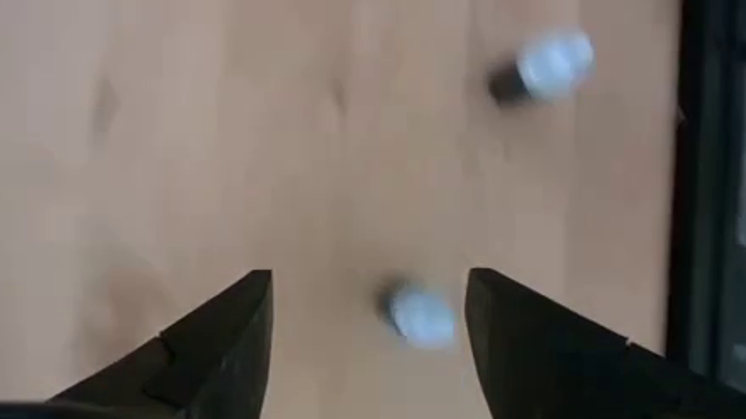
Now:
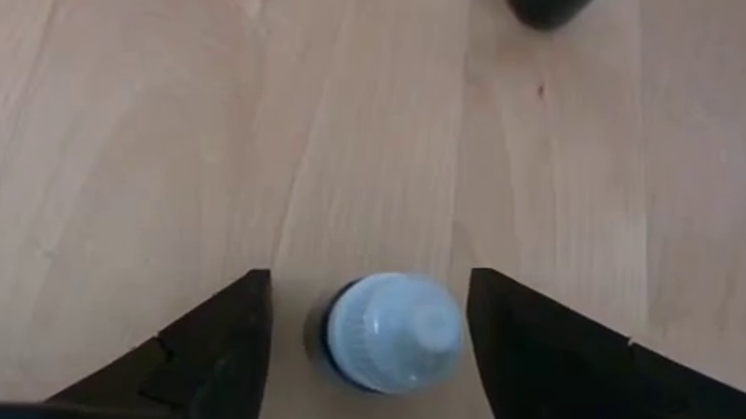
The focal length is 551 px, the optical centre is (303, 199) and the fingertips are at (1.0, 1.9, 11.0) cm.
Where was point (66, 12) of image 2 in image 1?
[222, 125]
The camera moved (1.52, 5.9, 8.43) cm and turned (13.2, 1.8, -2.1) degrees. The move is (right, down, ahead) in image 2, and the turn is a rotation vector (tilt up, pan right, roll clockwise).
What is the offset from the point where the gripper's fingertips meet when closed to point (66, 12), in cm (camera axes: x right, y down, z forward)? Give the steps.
In image 1: (222, 125)
Lens distortion: small
Without the rotation = (222, 125) rotated by (-13.2, -1.8, 2.1) degrees = (205, 249)
Disparity in y = 249 - 12 = 237 px
Pixels from centre = 249 - 199 = 50 px
Depth = (focal length × move down - pixels from centre × move ahead) / disparity = (551 × 5.9 - 50 × 8.43) / 237 = (3250.9 - 421.5) / 237 = 2829.4 / 237 = 11.9 cm
Right of the camera = (x - centre x) × depth / focal length = (66 - 303) × 11.9 / 551 = -5.1 cm
Down from the camera = (y - centre y) × depth / focal length = (12 - 199) × 11.9 / 551 = -4.0 cm
From the fingertips = (right, down, depth) - fingertips = (-5.1, -4.0, 11.9) - (1.0, 1.9, 11.0) = (-6.1, -5.9, 0.9) cm
Between the fingers? no
